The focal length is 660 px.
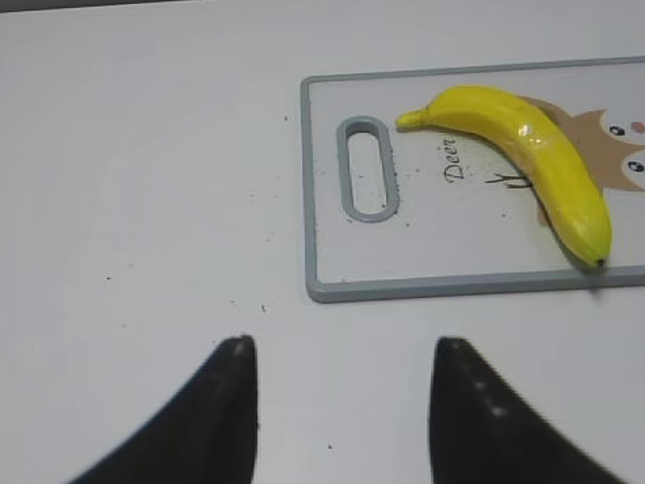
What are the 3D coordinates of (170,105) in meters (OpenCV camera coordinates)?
(-0.124, -0.111, 0.537)

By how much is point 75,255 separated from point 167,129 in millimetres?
130

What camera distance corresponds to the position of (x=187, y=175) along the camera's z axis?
0.484 m

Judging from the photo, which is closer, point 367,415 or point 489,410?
point 489,410

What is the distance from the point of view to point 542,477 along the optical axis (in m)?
0.077

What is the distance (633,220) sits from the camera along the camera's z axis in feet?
1.428

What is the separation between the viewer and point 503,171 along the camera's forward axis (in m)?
0.467

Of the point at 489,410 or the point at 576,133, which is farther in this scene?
the point at 576,133

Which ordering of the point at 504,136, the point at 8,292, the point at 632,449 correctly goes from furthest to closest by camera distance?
1. the point at 504,136
2. the point at 8,292
3. the point at 632,449

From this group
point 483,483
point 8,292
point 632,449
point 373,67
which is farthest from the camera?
point 373,67

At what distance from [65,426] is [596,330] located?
0.991ft

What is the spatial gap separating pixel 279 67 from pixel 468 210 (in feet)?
0.722

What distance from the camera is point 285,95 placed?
0.539 metres

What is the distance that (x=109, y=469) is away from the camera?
79 millimetres

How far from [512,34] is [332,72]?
0.167m

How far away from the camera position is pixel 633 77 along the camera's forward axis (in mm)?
529

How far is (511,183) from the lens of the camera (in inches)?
18.09

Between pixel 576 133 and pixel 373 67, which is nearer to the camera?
pixel 576 133

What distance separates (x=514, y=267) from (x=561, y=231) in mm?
36

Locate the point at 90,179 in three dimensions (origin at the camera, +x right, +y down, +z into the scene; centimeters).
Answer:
(-16.9, -4.5, 48.5)

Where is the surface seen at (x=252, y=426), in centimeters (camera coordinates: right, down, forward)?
(-1.2, 3.1, 11.5)

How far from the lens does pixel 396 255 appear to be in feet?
1.388

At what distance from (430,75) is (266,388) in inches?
11.79
